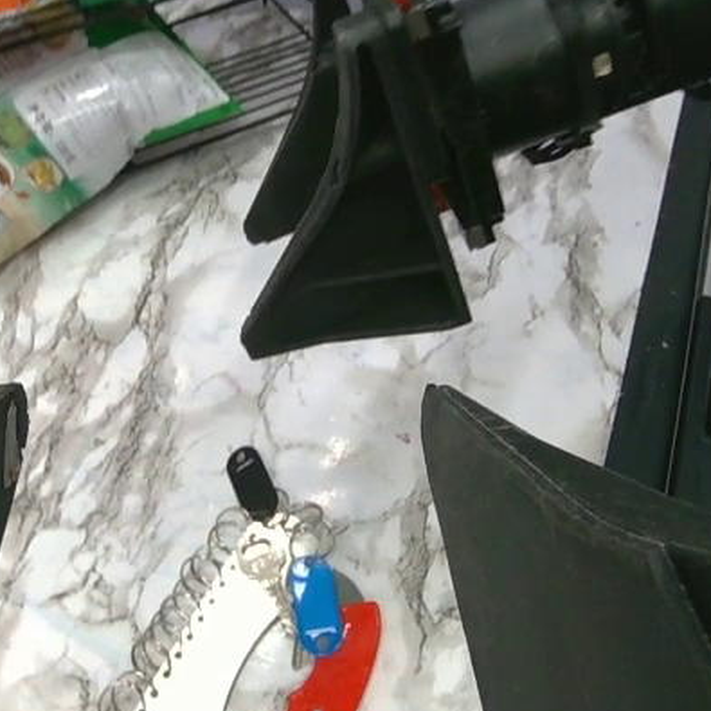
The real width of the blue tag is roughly 2.2 centimetres.
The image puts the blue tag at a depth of 35.8 centimetres.
